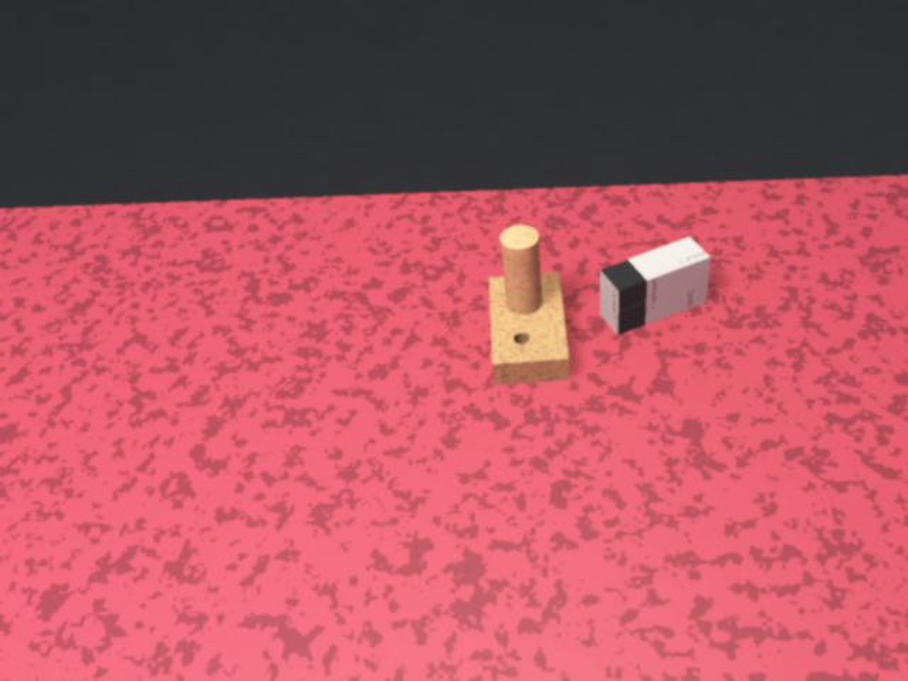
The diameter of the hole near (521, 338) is 0.4 inches.
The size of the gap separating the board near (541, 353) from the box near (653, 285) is 0.9 inches.
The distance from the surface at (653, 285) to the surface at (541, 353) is 3.1 inches.
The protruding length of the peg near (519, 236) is 2.0 inches.
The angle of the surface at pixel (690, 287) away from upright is 0 degrees.
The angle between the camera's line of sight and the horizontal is 43 degrees.
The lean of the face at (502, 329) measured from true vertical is 90 degrees.
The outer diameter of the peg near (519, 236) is 0.9 inches.
